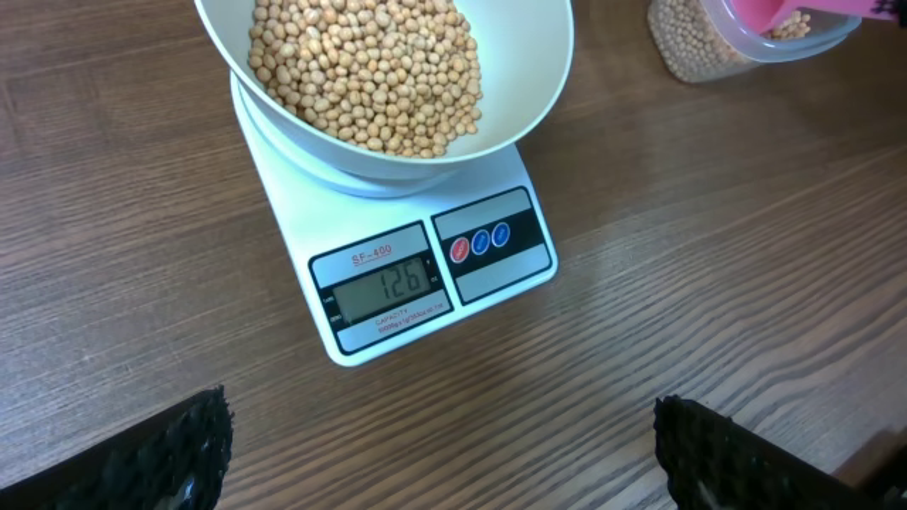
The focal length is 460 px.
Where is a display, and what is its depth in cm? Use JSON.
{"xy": [383, 289], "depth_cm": 25.4}
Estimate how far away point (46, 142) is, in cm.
23.2
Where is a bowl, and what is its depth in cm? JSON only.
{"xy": [520, 33], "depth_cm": 25.1}
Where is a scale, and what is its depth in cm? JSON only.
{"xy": [417, 250], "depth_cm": 26.3}
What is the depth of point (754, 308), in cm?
36.2
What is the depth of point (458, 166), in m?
0.202
